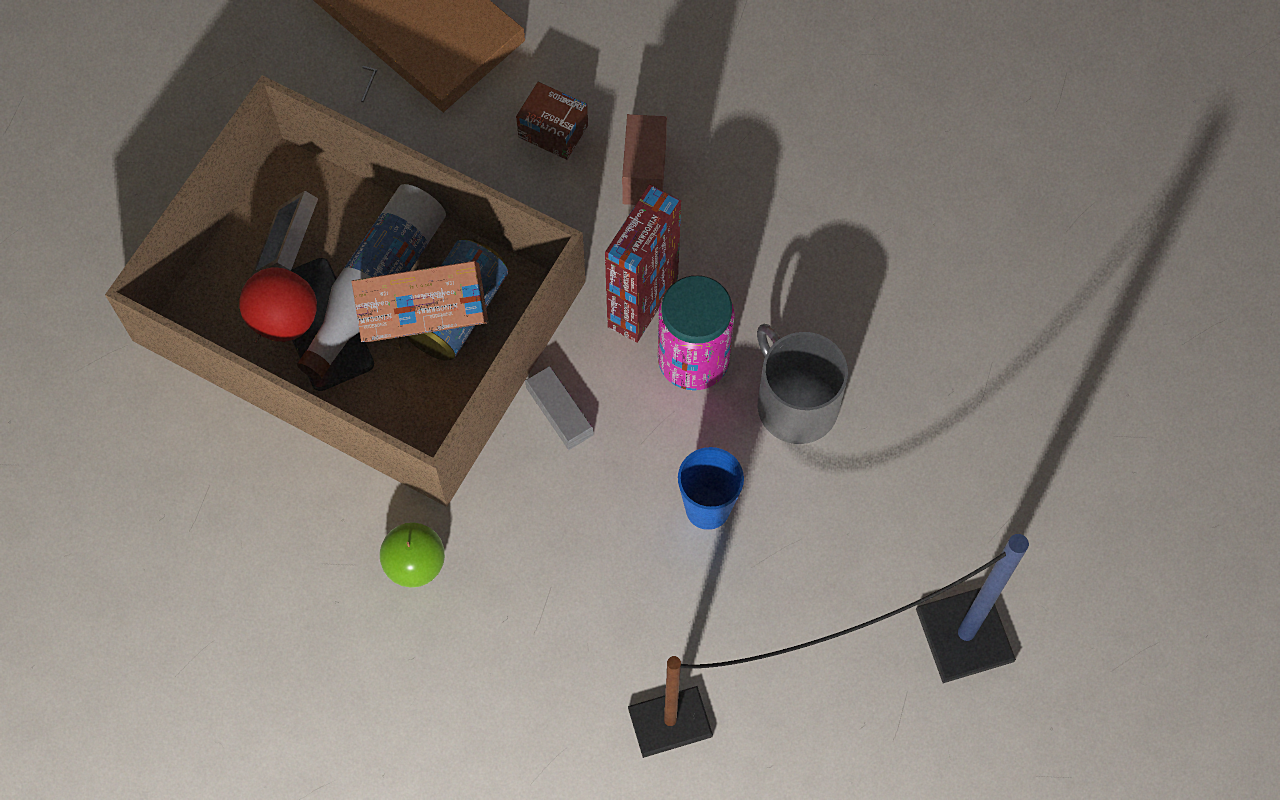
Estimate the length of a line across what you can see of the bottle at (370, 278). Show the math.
Real span ≈ 23.7 cm
Endpoints: (306, 374), (427, 194)
Span in the image = sqrt((427 - 306)^2 + (374 - 194)^2) = 217 px
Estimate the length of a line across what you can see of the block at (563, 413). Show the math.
Real span ≈ 9.1 cm
Endpoints: (536, 373), (582, 441)
Span in the image = sqrt((582 - 536)^2 + (441 - 373)^2) = 82 px
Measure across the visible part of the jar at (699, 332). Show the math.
Real span ≈ 7.6 cm
Endpoints: (658, 332), (732, 332)
Span in the image = 732 - 658 = 74 px
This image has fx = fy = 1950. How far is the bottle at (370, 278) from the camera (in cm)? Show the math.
Distance from the camera = focal length * real span / span in the image = 1950 * 23.7 / 217 = 213.0 cm
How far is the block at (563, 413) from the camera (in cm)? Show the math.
Distance from the camera = focal length * real span / span in the image = 1950 * 9.1 / 82 = 216.4 cm
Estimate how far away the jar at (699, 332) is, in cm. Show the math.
Distance from the camera = focal length * real span / span in the image = 1950 * 7.6 / 74 = 200.3 cm
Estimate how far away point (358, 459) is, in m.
2.082
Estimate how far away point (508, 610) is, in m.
2.023
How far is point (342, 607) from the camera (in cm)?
202.4
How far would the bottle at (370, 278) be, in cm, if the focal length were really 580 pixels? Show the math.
Distance from the camera = focal length * real span / span in the image = 580 * 23.7 / 217 = 63.3 cm
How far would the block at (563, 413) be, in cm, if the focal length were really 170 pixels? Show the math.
Distance from the camera = focal length * real span / span in the image = 170 * 9.1 / 82 = 18.9 cm
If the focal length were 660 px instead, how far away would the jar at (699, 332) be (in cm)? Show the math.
Distance from the camera = focal length * real span / span in the image = 660 * 7.6 / 74 = 67.8 cm
